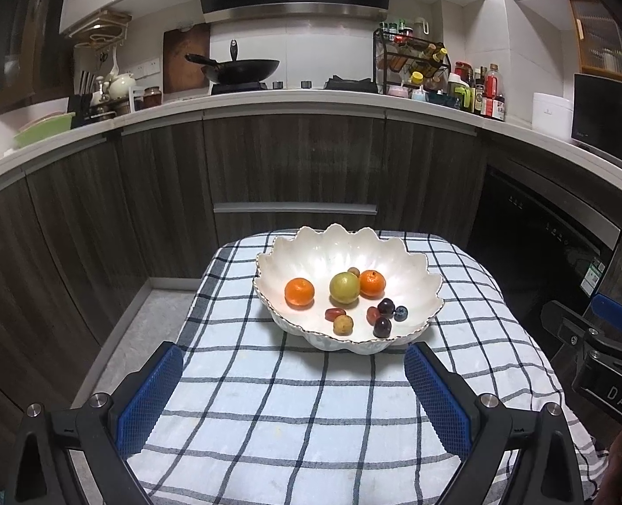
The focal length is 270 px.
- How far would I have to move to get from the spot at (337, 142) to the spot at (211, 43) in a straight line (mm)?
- approx. 948 millimetres
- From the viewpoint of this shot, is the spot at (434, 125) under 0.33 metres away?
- no
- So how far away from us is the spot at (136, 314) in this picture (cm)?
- approx. 96.4 centimetres
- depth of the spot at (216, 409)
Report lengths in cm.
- approx. 25.0 centimetres
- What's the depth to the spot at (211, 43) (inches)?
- approx. 39.3 inches
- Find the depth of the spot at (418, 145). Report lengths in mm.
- approx. 797 millimetres
